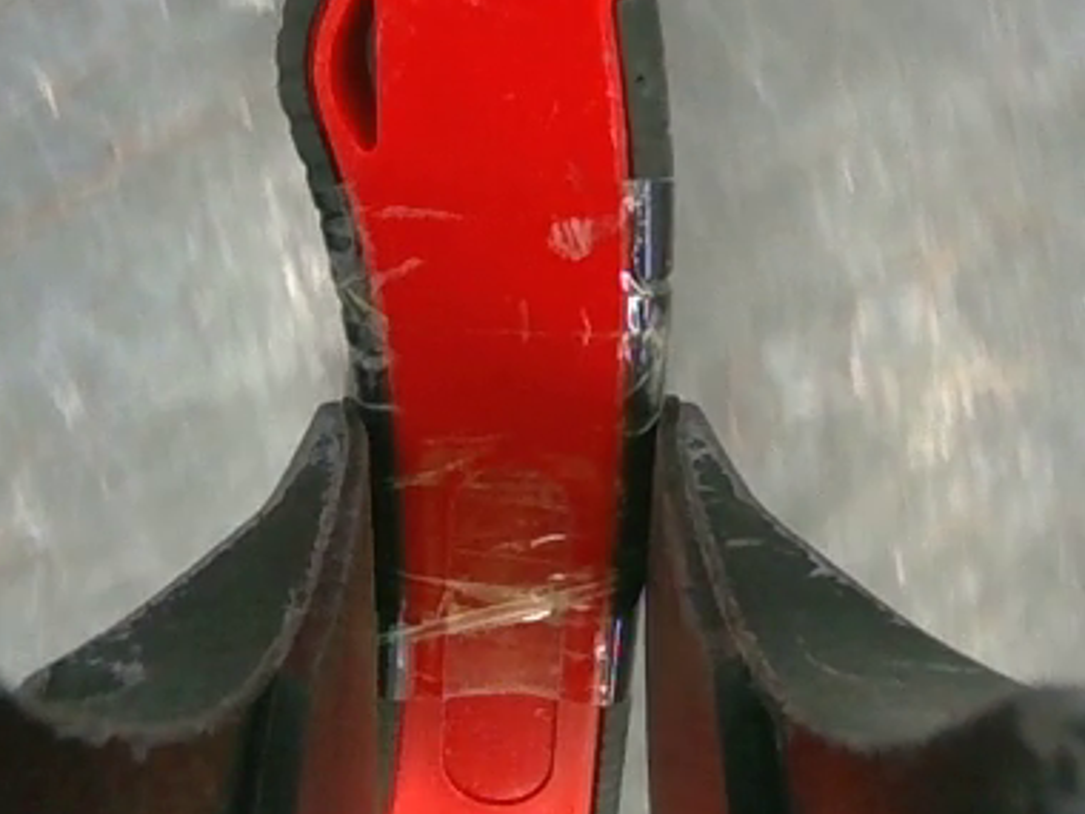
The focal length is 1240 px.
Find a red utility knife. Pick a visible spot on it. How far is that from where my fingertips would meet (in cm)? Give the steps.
Where the fingertips would meet: pixel (523, 427), depth: about 14.9 cm
Red utility knife: pixel (472, 38), depth: about 11.9 cm
Forward = object depth - fingertip depth = 11.9 - 14.9 = -3.0 cm
Right of the fingertips: about -0.5 cm
Down from the fingertips: about -4.1 cm
Distance = sqrt(forward^2 + right^2 + down^2) = sqrt((-3.0)^2 + (-0.5)^2 + (-4.1)^2) = 5.1 cm
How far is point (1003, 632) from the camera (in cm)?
16.6
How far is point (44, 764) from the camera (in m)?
0.040
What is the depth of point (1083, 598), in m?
0.164
